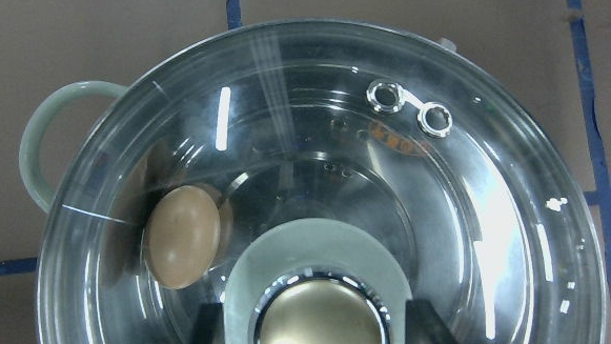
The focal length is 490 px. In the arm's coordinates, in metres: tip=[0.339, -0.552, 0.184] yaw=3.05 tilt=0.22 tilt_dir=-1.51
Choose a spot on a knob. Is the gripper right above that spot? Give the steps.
Knob: pixel (322, 340)
Spot straight below the gripper: (312, 325)
Error right in the picture ≈ 0.003 m
Error up in the picture ≈ -0.002 m
Picture right, in the arm's axes = (cos(yaw), sin(yaw)) = (cos(3.05), sin(3.05)) = (-0.996, 0.091)
Picture up, in the arm's axes = (-sin(yaw), cos(yaw)) = (-0.091, -0.996)
Move = error right × picture right + error up × picture up = 0.003 × (-0.996, 0.091) + (-0.002) × (-0.091, -0.996) = (-0.003, 0.002) m
Target = tip + move = (0.339, -0.552) + (-0.003, 0.002) = (0.336, -0.550) m
Length of the move = √((-0.003)² + 0.002²) = 0.004 m
Lined up (within 0.02 m)? 0.004 < 0.02, so yes
